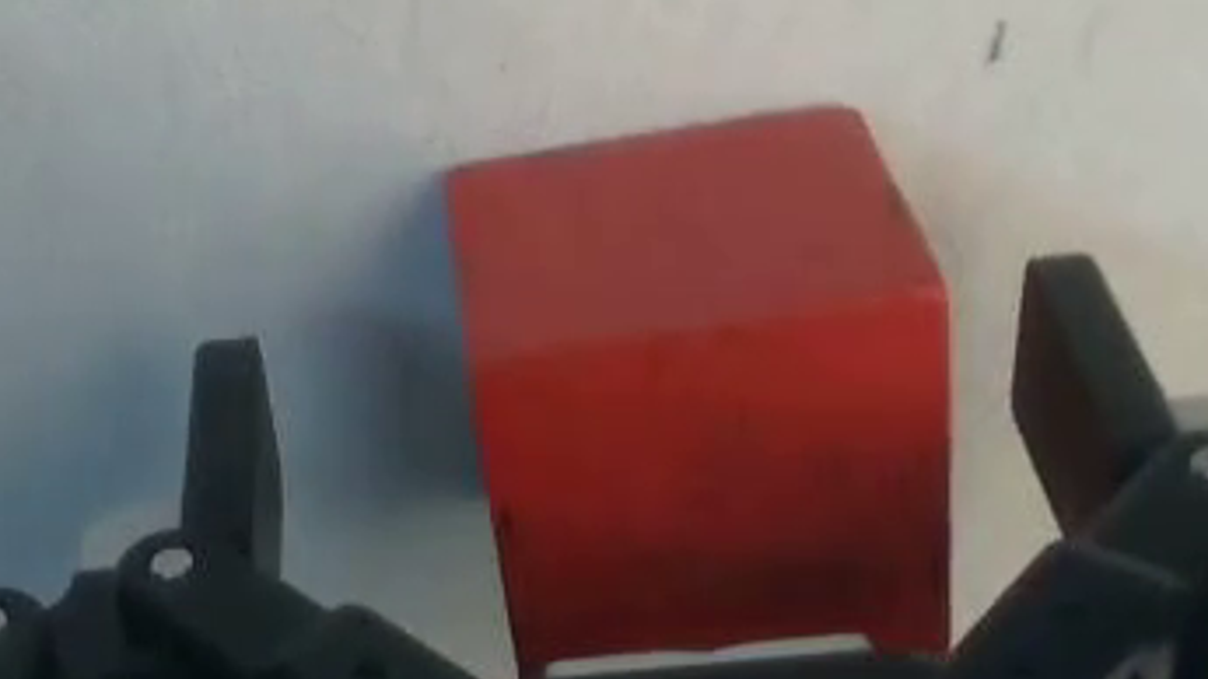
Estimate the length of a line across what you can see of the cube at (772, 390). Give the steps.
True span ≈ 4.9 cm
Edges: (470, 425), (950, 370)
Span in the image = √((950 − 470)² + (425 − 370)²) = 483 px
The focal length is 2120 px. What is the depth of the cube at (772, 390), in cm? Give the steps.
Distance = focal length × true span ÷ span in the image = 2120 × 4.9 ÷ 483 = 21.5 cm
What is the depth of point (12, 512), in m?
0.29
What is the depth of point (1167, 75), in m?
0.26
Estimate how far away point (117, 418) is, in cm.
28.5
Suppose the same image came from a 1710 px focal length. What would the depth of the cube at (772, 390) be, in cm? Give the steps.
Distance = focal length × true span ÷ span in the image = 1710 × 4.9 ÷ 483 = 17.3 cm
